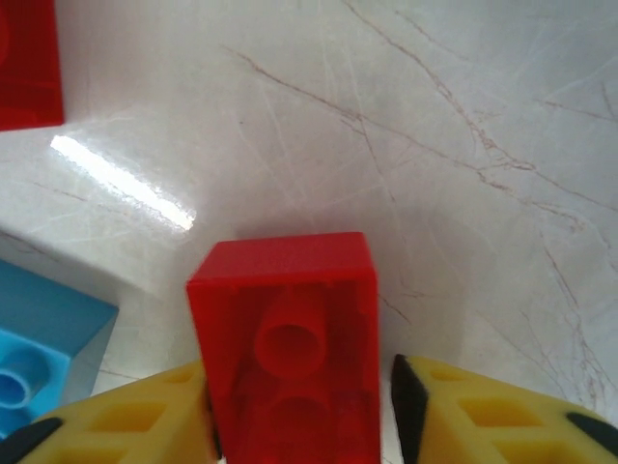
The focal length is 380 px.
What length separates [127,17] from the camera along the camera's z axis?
0.07m

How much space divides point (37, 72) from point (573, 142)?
10.2 cm

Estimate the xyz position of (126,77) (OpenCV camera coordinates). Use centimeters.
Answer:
(-3.5, -3.0, 7.4)

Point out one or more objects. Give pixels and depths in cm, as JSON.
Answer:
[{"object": "red brick", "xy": [285, 329], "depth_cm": 6.7}]

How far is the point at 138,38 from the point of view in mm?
71

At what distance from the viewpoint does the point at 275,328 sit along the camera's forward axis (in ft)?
0.21

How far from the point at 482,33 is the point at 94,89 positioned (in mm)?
75

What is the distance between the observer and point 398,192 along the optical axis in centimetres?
7.9

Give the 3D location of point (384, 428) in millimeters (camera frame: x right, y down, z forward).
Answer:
(22, 53, 102)

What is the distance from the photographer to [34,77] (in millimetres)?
67

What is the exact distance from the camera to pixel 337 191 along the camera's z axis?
80mm

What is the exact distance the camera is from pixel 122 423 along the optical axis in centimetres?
7.0

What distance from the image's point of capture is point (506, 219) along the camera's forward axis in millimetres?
80

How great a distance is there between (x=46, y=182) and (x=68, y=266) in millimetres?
20

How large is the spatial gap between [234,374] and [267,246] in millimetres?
25
